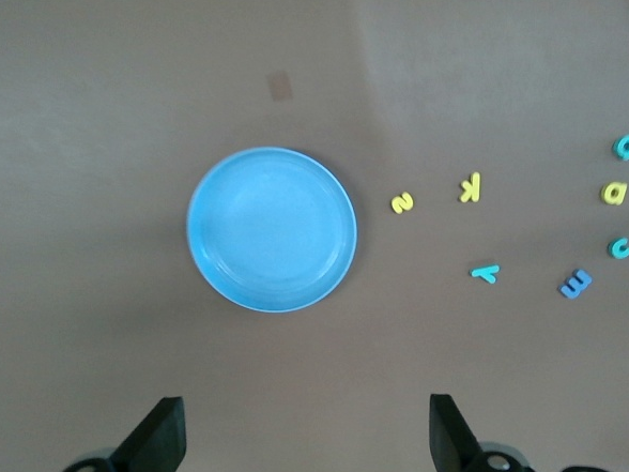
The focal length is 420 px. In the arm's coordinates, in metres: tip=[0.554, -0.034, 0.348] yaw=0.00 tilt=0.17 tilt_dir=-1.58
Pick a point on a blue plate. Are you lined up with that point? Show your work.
Blue plate: at (271, 230)
Spot straight below the gripper: (326, 223)
Gap right in the image ≈ -0.067 m
Gap up in the image ≈ -0.007 m
Image right, in the arm's axes = (cos(yaw), sin(yaw)) = (cos(0.00), sin(0.00)) = (1.000, 0.000)
Image up, in the arm's axes = (-sin(yaw), cos(yaw)) = (0.000, 1.000)
Move = gap right × image right + gap up × image up = -0.067 × (1.000, 0.000) + (-0.007) × (0.000, 1.000) = (-0.067, -0.007) m
New position = tip + move = (0.554, -0.034) + (-0.067, -0.007) = (0.487, -0.041) m
Length of the move = √((-0.067)² + (-0.007)²) = 0.067 m
Lined up (within 0.02 m)? 0.067 ≥ 0.02, so no
